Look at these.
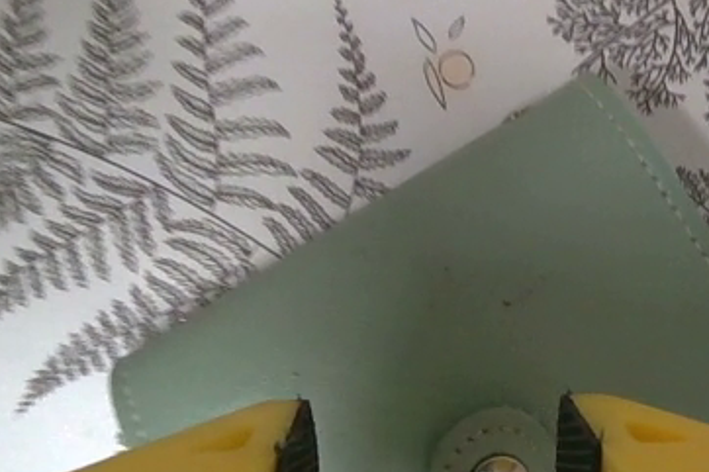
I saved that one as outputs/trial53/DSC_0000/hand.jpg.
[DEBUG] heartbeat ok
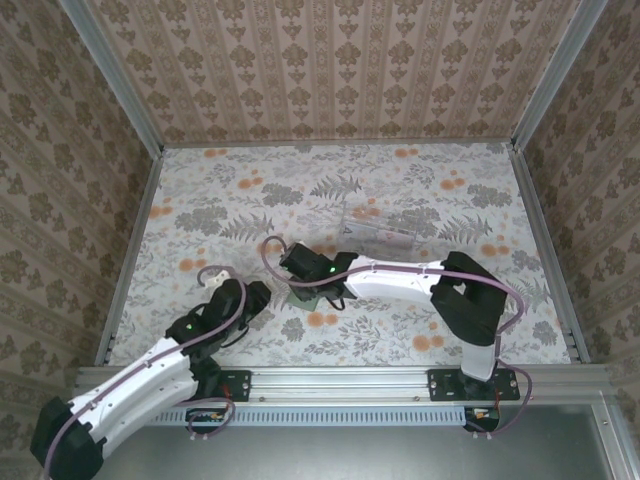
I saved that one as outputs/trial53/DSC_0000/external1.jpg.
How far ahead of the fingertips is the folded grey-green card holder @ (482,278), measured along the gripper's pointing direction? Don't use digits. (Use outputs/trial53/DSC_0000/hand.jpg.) thirty-nine millimetres
